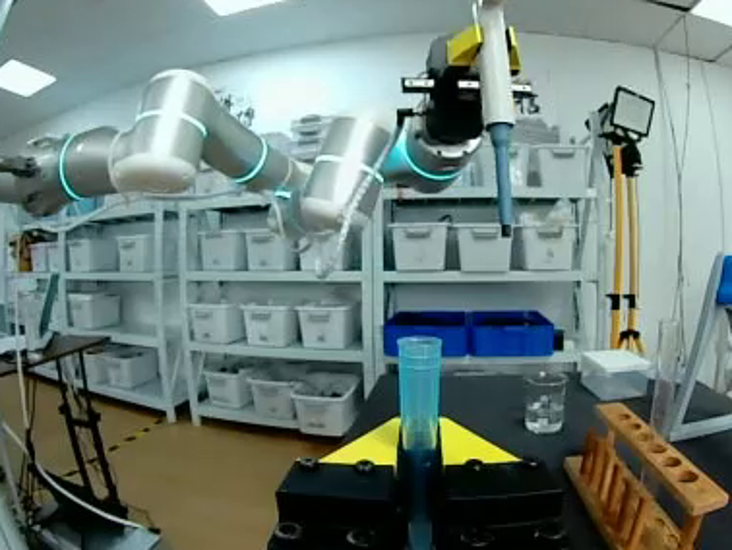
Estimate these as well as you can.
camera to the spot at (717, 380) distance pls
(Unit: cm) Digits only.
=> 195
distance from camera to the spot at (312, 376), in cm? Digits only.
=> 235
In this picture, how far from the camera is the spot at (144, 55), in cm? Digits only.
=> 260
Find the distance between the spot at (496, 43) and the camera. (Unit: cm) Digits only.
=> 28
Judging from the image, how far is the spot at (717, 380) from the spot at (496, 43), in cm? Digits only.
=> 297
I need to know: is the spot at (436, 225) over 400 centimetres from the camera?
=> Nope.
